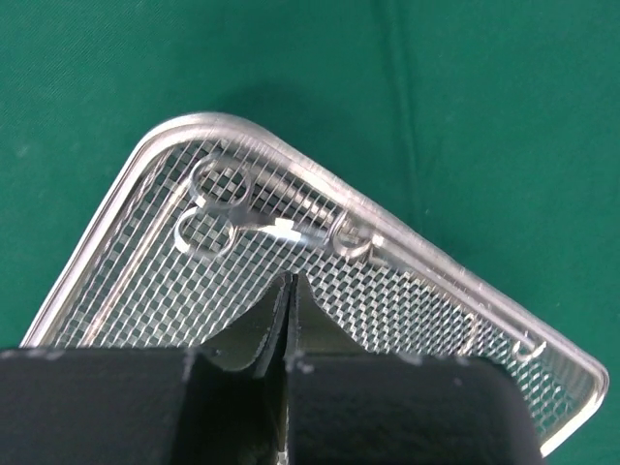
Give a pixel on the tray, and its distance along the optical axis in mm. Answer: <437, 261>, 139 mm
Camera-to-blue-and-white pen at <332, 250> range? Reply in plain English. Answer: I can't spot any blue-and-white pen.
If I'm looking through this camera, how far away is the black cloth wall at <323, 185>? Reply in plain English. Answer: I don't see a black cloth wall.
